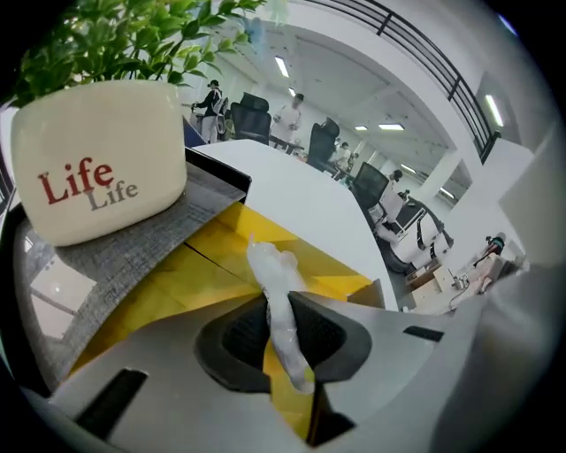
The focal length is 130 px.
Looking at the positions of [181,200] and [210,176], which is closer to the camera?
[181,200]

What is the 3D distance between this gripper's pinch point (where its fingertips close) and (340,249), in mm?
175

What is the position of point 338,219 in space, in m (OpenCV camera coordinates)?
(0.153, -0.018, 0.334)

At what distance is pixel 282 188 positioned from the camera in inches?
13.24

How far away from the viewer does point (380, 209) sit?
5.039 feet

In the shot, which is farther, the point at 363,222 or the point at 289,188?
the point at 363,222

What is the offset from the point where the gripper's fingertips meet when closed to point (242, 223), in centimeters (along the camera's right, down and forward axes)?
(-4.9, -5.7, 3.6)

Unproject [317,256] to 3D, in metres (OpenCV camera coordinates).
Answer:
(0.041, 0.032, 0.142)

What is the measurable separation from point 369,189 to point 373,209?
29.8cm

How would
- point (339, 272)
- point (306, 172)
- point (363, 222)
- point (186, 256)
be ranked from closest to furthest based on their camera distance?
1. point (186, 256)
2. point (339, 272)
3. point (363, 222)
4. point (306, 172)

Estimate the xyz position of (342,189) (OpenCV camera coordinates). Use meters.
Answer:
(0.301, -0.178, 0.595)

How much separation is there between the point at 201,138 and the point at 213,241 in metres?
0.537

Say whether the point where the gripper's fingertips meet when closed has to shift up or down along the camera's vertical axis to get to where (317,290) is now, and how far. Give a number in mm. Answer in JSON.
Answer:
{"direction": "down", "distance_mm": 26}

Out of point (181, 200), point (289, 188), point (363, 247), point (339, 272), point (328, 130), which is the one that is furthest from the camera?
point (328, 130)

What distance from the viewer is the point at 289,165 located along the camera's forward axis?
1.720 feet

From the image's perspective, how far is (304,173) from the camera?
20.21 inches

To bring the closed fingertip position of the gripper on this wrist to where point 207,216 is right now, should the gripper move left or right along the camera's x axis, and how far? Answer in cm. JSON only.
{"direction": "left", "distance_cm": 6.1}

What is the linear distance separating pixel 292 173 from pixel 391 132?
4837 millimetres

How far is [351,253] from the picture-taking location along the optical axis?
25.0 cm

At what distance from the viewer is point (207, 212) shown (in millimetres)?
92

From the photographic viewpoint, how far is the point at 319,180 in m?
0.532

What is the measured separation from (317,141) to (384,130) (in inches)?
144.85

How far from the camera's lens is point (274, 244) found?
5.87 inches

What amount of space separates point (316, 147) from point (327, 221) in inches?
52.67

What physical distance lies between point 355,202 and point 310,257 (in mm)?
517

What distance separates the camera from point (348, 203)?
47.4 centimetres
